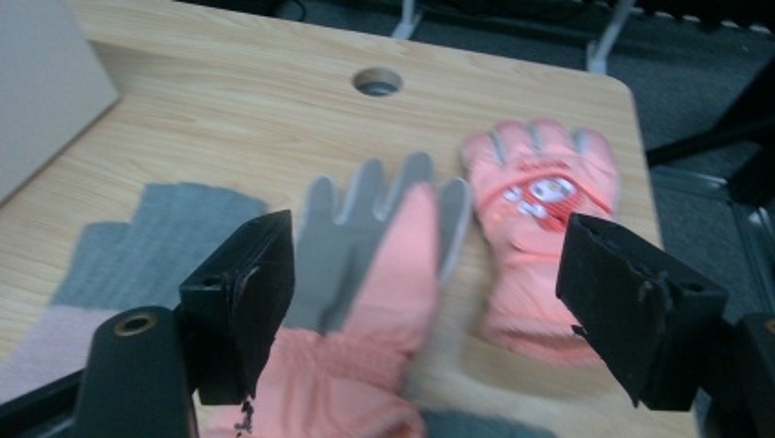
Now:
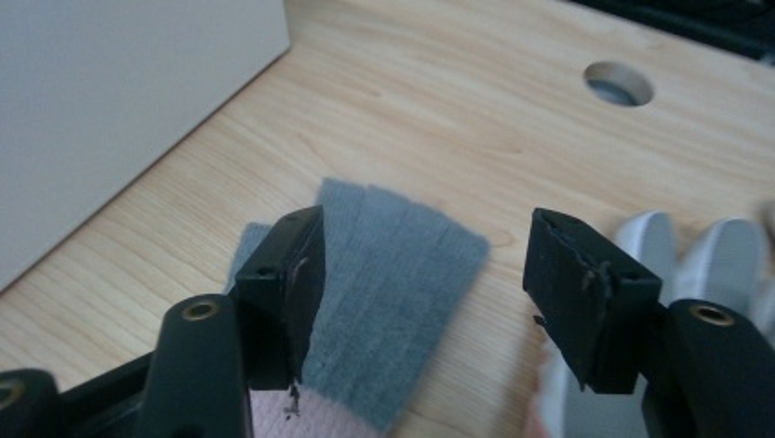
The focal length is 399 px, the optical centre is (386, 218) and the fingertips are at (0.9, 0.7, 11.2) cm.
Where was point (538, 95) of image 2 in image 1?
[316, 100]
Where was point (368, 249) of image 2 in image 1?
[175, 222]
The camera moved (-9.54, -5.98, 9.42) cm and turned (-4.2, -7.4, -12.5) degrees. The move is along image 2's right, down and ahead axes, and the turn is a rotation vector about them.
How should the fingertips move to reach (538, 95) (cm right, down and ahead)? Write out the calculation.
In image 1: (316, 100)
Lens distortion: small
Corrected for the turn = (316, 100) rotated by (4.2, 7.4, 12.5) degrees = (397, 62)
Shift in x = 397 - 538 = -141 px
Pixels from centre = 397 - 386 = 11 px
Depth = (focal length * move right - pixels from centre * move ahead) / shift = (399 * (-9.54) - 11 * 9.42) / (-141) = (-3806.46 - 103.62) / (-141) = -3910.08 / (-141) = 27.7 cm
Right of the camera = (x - centre x) * depth / focal length = (538 - 386) * 27.7 / 399 = 10.6 cm
Down from the camera = (y - centre y) * depth / focal length = (95 - 218) * 27.7 / 399 = -8.5 cm
Offset = (right, down, depth) - fingertips = (10.6, -8.5, 27.7) - (0.9, 0.7, 11.2) = (9.7, -9.2, 16.5) cm
Between the fingers? no
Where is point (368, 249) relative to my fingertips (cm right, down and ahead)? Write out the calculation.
In image 1: (175, 222)
Lens distortion: small
Corrected for the turn = (175, 222) rotated by (4.2, 7.4, 12.5) degrees = (243, 155)
Shift in x = 243 - 368 = -125 px
Pixels from centre = 243 - 386 = -143 px
Depth = (focal length * move right - pixels from centre * move ahead) / shift = (399 * (-9.54) - (-143) * 9.42) / (-125) = (-3806.46 - (-1347.06)) / (-125) = -2459.4 / (-125) = 19.7 cm
Right of the camera = (x - centre x) * depth / focal length = (368 - 386) * 19.7 / 399 = -0.9 cm
Down from the camera = (y - centre y) * depth / focal length = (249 - 218) * 19.7 / 399 = 1.5 cm
Offset = (right, down, depth) - fingertips = (-0.9, 1.5, 19.7) - (0.9, 0.7, 11.2) = (-1.8, 0.8, 8.5) cm
Between the fingers? no
